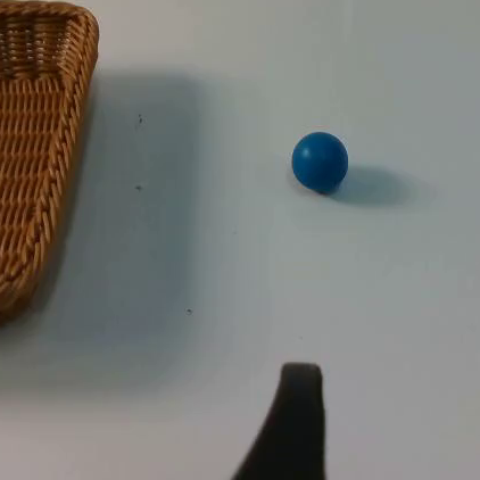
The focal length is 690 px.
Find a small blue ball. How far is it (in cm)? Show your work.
Location: (320, 162)
Edge pixels: (293, 148), (346, 175)
Size in pixels = √((346 − 293)² + (175 − 148)²) = 59 px
Actual size ≈ 4.4 cm
Depth = focal length × actual size / size in pixels = 690 × 4.4 / 59 = 51.5 cm
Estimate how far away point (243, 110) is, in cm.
59.8
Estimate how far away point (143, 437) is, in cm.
40.4
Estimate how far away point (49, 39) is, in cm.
57.9
